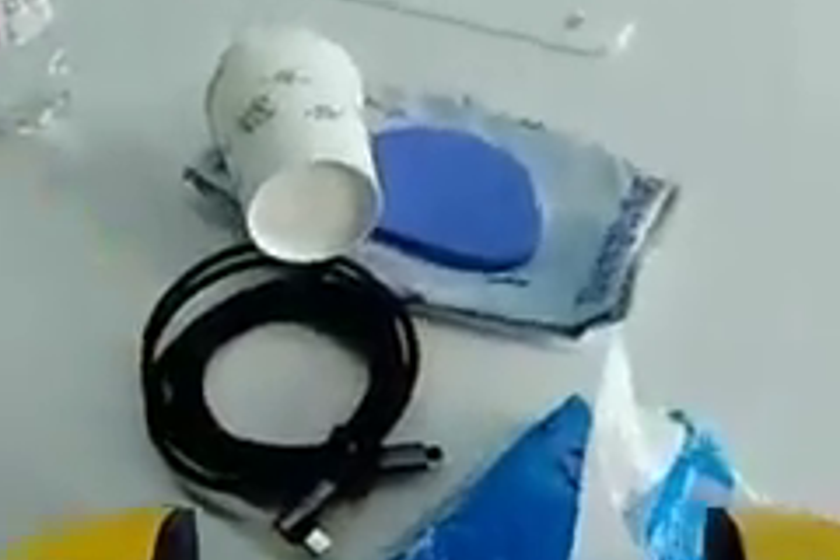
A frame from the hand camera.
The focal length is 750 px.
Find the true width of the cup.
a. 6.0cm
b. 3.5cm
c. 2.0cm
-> a
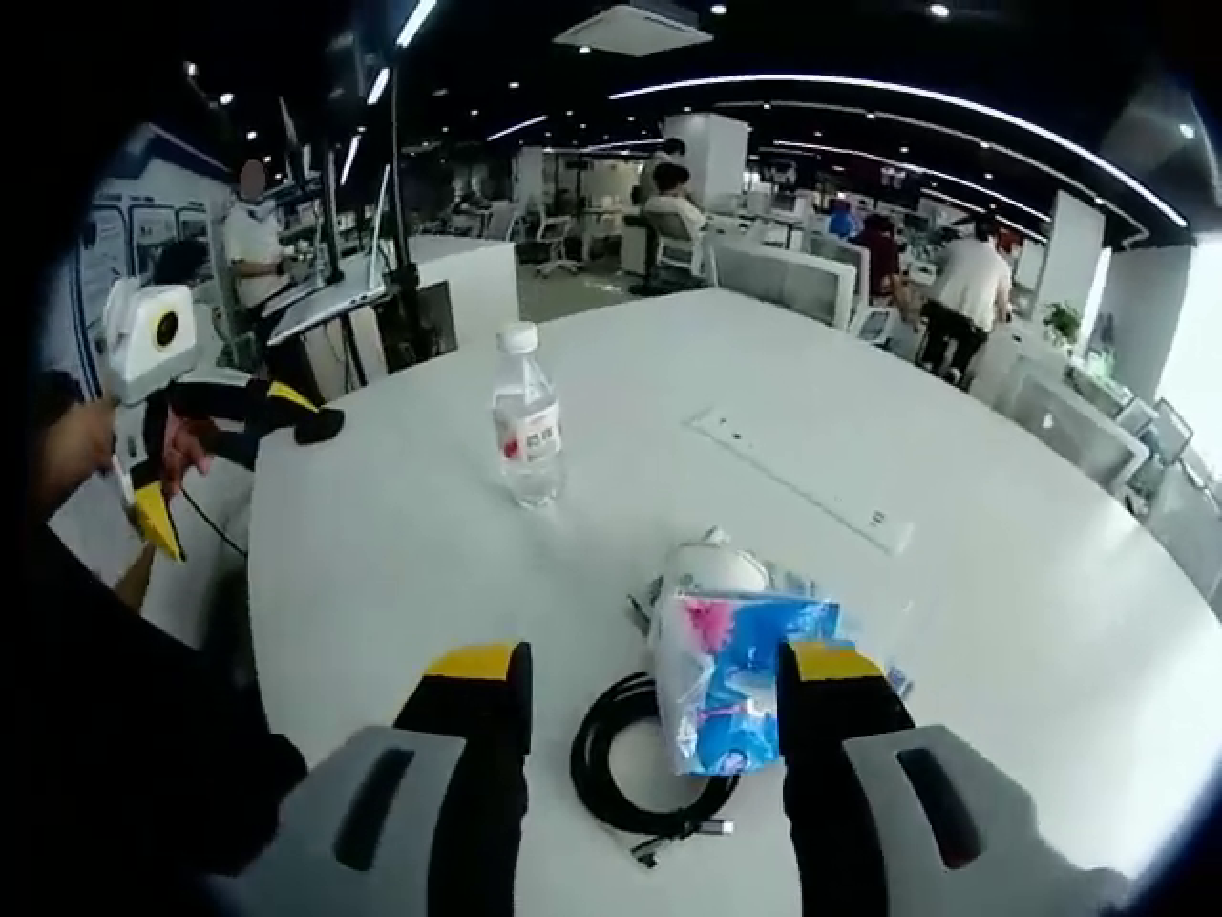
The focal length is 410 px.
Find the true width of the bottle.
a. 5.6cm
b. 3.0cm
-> a
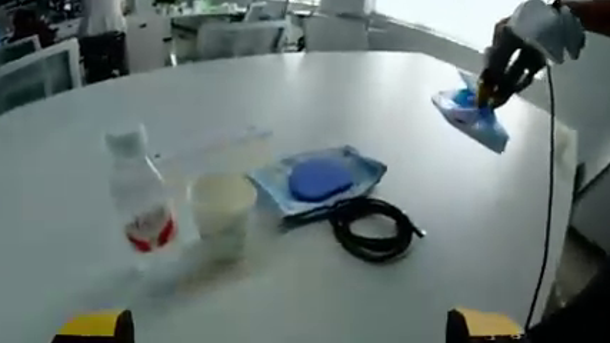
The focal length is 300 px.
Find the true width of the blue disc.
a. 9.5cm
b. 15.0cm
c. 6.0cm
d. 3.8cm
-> a
